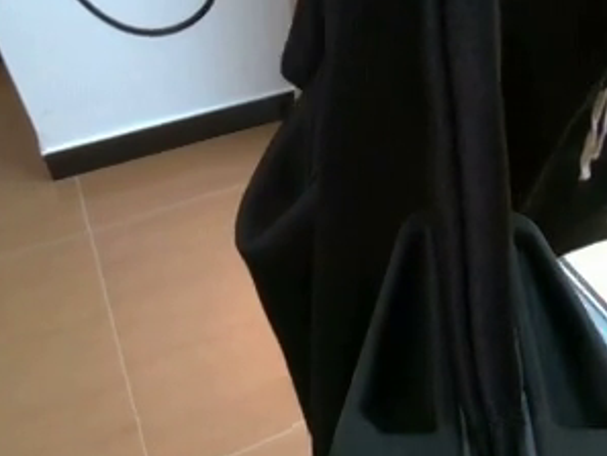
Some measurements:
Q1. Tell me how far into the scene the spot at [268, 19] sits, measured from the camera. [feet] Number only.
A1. 7

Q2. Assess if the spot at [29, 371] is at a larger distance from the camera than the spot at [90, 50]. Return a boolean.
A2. False

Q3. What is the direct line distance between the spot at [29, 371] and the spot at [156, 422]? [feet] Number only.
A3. 1

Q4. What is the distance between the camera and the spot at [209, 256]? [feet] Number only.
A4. 6

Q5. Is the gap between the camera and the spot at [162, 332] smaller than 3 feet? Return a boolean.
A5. False

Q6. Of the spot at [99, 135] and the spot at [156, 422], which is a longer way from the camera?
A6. spot at [99, 135]

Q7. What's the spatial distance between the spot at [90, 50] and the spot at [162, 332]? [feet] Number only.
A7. 3

